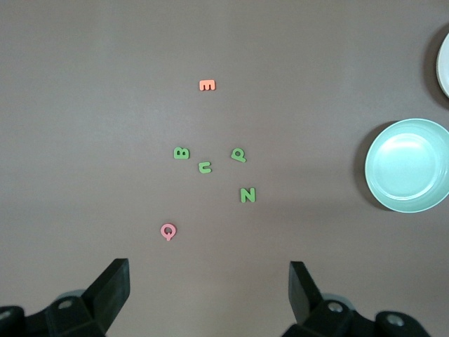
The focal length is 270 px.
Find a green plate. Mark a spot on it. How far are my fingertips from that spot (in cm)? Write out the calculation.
Where the fingertips would meet: pixel (209, 274), depth ≈ 16.4 cm
Green plate: pixel (407, 157), depth ≈ 58.2 cm
Forward = object depth − fingertip depth = 58.2 − 16.4 = 41.8 cm
Right of the fingertips ≈ 40.2 cm
Down from the fingertips ≈ -9.2 cm
Distance = √(forward² + right² + down²) = √(41.8² + 40.2² + (-9.2)²) = 58.7 cm
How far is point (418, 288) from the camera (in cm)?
61.9
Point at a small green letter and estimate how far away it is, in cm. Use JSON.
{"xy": [245, 194], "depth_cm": 59.7}
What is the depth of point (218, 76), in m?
0.574
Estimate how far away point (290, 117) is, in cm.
58.2
